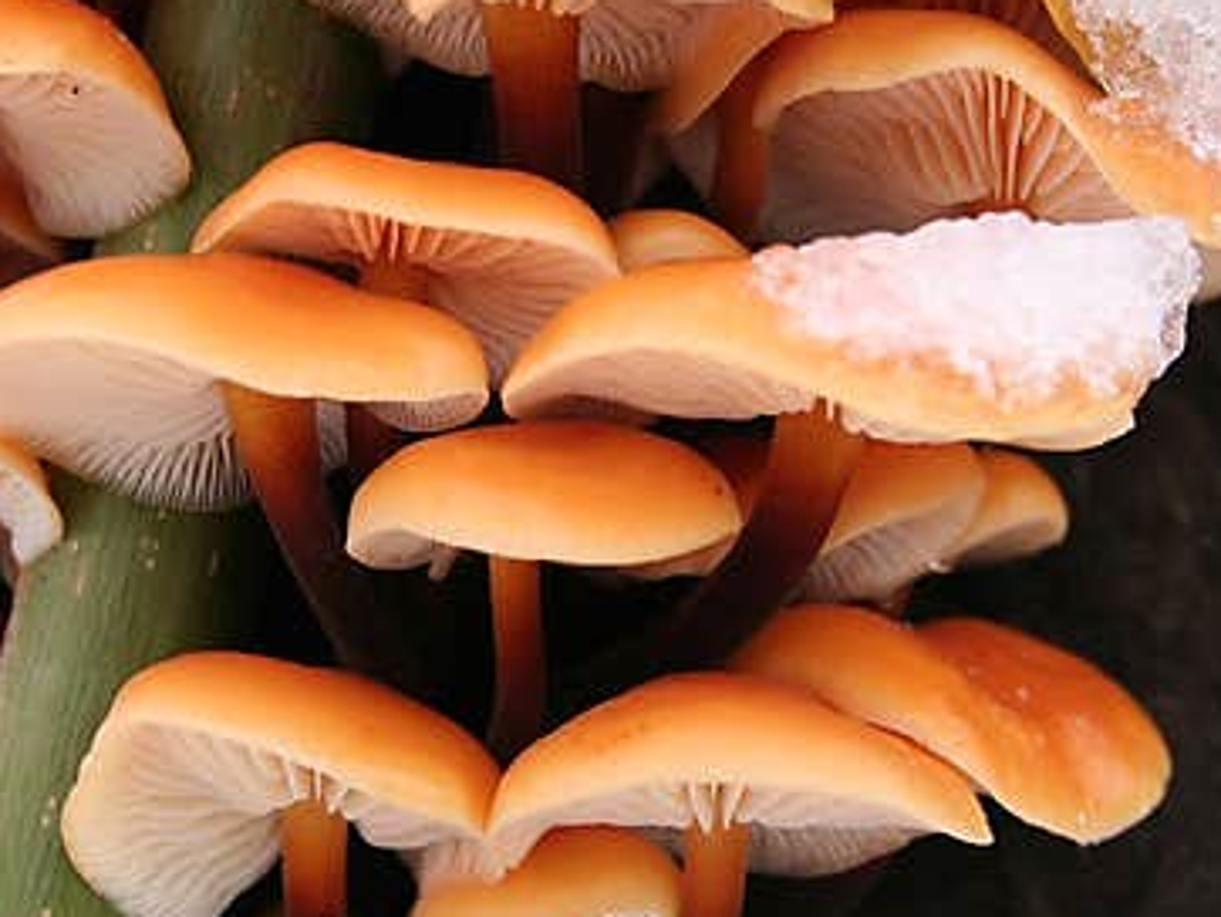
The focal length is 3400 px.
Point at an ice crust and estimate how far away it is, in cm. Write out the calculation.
Position in the image: (996, 298)
Endpoints: (757, 288), (1185, 308)
Apparent size = √((1185 − 757)² + (308 − 288)²) = 428 px
Physical size ≈ 2.7 cm
Distance = focal length × physical size ÷ apparent size = 3400 × 2.7 ÷ 428 = 21.4 cm
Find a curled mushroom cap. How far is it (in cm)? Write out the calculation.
Position in the image: (838, 352)
Endpoints: (541, 338), (1161, 365)
Apparent size = √((1161 − 541)² + (365 − 338)²) = 621 px
Physical size ≈ 3.8 cm
Distance = focal length × physical size ÷ apparent size = 3400 × 3.8 ÷ 621 = 20.8 cm
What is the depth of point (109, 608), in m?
0.233
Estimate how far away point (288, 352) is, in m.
0.213
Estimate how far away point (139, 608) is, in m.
0.234
